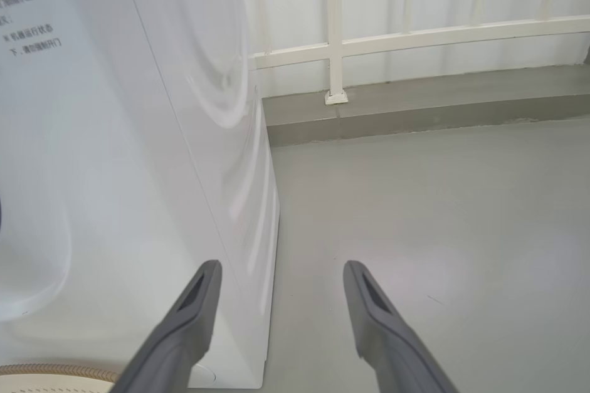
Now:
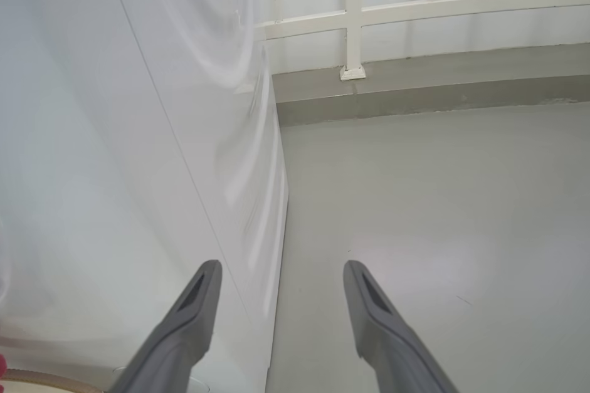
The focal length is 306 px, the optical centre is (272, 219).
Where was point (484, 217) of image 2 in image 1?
[453, 227]
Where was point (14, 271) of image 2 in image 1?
[68, 274]
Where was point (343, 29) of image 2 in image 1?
[326, 59]
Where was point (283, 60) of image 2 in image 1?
[272, 85]
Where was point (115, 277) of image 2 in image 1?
[148, 276]
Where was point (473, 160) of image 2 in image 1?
[444, 176]
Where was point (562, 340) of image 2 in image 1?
[516, 330]
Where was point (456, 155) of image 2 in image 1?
[429, 171]
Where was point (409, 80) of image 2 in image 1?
[387, 104]
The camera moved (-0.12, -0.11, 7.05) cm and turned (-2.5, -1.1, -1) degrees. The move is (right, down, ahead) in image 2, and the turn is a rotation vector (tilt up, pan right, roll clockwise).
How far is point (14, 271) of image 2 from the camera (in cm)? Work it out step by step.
In image 1: (68, 274)
Lens distortion: too large to triangulate
Estimated depth ≈ 20.1 cm
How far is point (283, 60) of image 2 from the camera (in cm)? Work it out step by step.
In image 1: (272, 85)
Lens distortion: small
Without the rotation = (272, 85) rotated by (2.5, 1.1, 1) degrees = (280, 69)
Shift in y = 69 - 60 = 9 px, too small to triangulate
Estimated depth ≈ 98.4 cm
